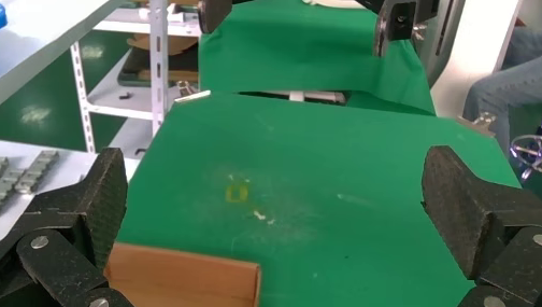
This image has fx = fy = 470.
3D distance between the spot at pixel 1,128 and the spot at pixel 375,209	202.3cm
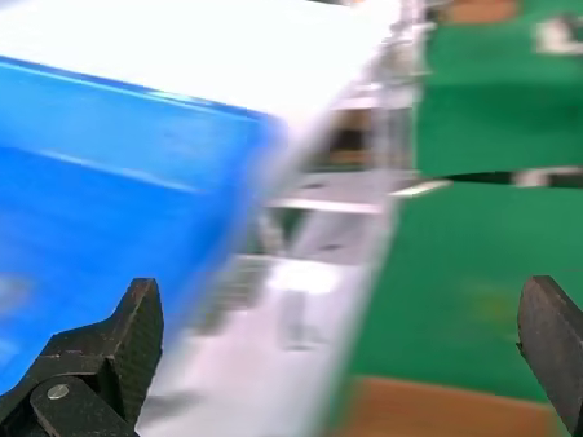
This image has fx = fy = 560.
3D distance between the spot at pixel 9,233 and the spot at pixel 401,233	55.7cm
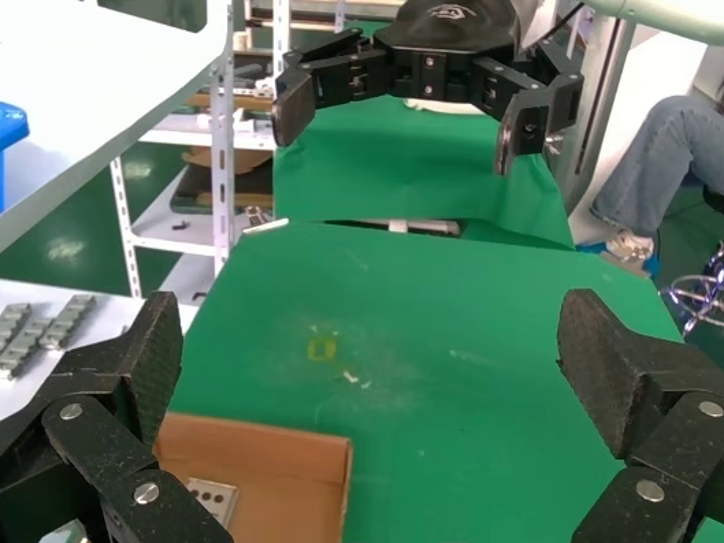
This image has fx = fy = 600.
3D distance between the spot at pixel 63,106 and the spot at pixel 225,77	26.5cm
